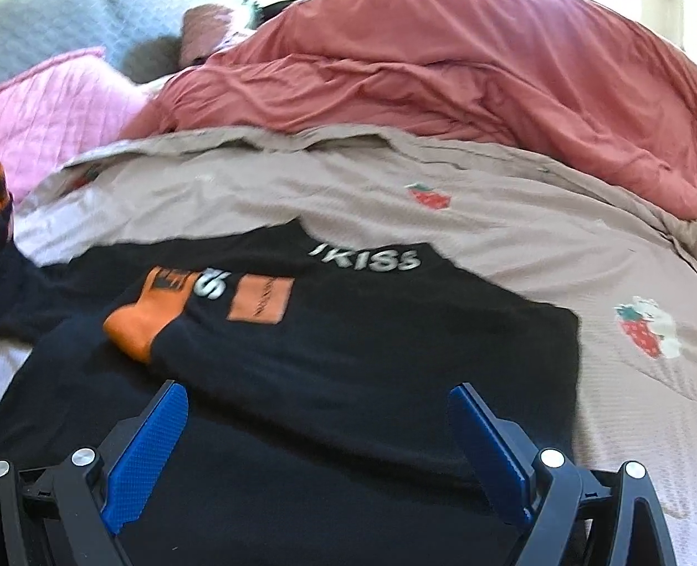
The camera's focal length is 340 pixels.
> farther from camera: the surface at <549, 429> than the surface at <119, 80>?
no
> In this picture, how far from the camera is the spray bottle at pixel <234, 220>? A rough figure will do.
There isn't a spray bottle in this view.
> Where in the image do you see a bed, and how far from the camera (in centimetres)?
<486, 206>, 38 cm
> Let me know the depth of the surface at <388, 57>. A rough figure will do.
Approximately 49 cm.
